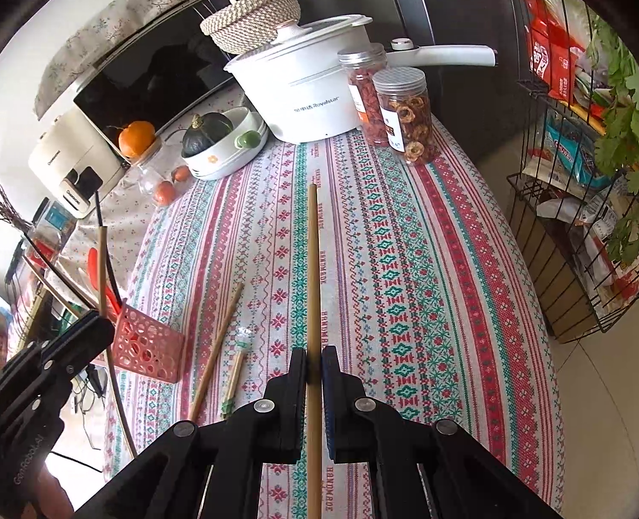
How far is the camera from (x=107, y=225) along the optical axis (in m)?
0.561

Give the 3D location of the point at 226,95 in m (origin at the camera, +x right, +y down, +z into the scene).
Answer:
(-0.229, -0.424, 0.545)

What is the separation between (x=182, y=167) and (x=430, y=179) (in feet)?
1.620

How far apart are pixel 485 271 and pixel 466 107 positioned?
0.515 m

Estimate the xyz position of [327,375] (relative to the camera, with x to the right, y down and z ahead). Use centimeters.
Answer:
(0.3, 4.4, 9.3)

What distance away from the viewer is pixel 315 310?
0.426 feet

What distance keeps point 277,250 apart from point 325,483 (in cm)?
24.9

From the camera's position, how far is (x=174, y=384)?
0.258 m

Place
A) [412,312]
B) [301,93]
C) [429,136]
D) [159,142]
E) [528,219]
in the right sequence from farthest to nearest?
[159,142] > [528,219] > [301,93] > [429,136] > [412,312]

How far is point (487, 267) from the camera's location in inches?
7.93

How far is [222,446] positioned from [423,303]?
19.7cm

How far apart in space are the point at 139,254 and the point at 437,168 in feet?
1.766

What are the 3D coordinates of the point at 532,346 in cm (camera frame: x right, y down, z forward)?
(17.2, 6.3, 15.1)

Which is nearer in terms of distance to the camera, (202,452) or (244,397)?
(202,452)

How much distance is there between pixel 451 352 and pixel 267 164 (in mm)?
380

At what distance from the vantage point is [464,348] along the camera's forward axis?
0.582 feet

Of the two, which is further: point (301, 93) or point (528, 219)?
point (528, 219)

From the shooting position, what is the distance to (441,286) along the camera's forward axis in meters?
0.214

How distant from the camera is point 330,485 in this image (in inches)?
5.93

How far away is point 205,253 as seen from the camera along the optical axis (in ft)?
1.162

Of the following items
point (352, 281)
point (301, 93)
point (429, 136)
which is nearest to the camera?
point (352, 281)

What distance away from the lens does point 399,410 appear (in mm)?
172

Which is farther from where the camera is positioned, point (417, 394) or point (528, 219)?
point (528, 219)
